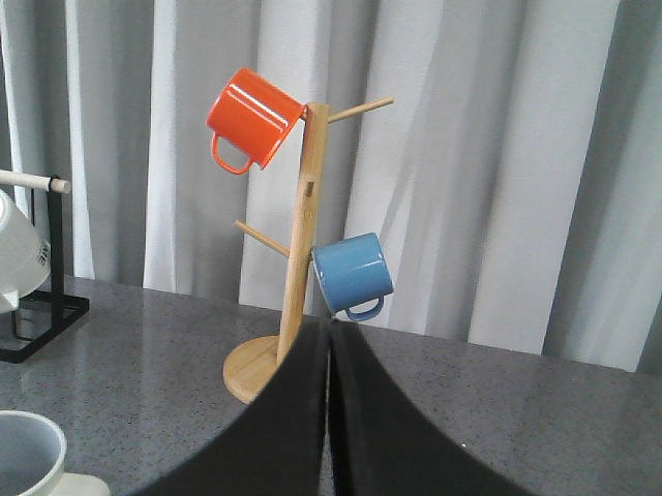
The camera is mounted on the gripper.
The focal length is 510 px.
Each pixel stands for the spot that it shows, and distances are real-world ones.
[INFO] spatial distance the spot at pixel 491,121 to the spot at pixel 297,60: 246 mm
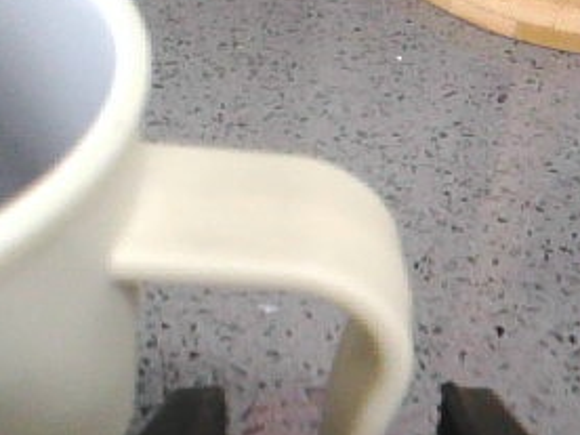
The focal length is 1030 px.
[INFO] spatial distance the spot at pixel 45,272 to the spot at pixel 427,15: 255 mm
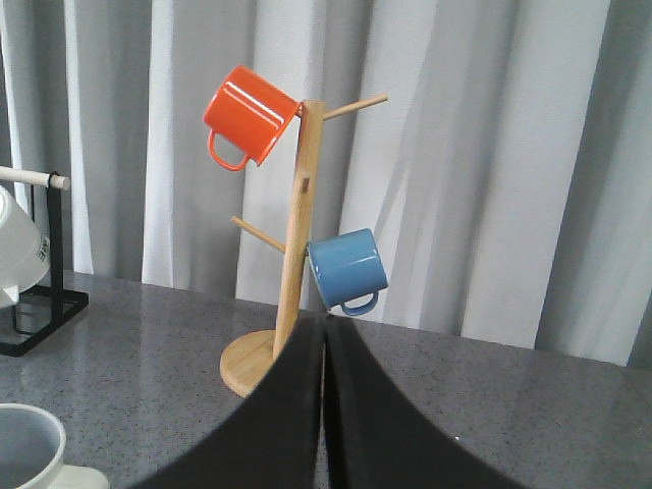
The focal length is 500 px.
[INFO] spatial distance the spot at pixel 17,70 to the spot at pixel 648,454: 828 mm
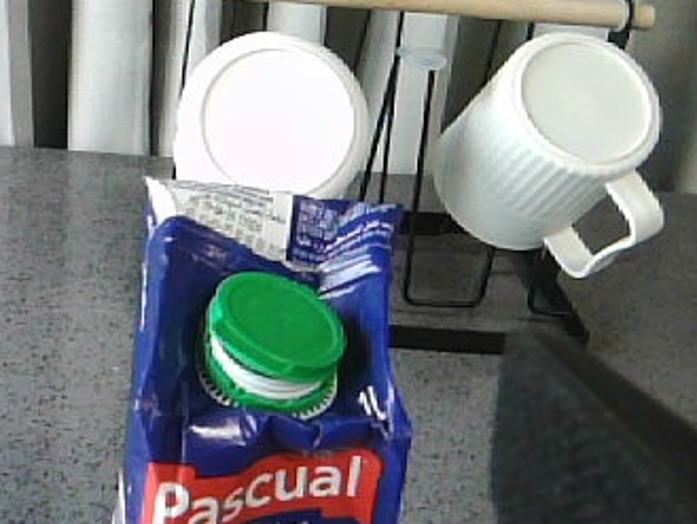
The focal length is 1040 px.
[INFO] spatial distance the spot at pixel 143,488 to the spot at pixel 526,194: 321 mm
